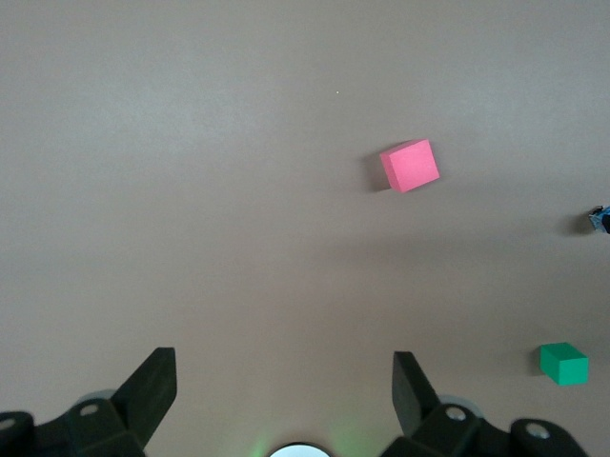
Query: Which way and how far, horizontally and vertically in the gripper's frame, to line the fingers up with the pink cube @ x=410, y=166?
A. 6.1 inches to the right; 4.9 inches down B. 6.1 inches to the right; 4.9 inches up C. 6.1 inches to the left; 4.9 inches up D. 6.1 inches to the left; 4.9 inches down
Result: B.
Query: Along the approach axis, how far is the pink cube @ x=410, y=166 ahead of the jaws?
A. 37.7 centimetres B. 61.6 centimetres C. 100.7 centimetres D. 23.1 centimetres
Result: A.
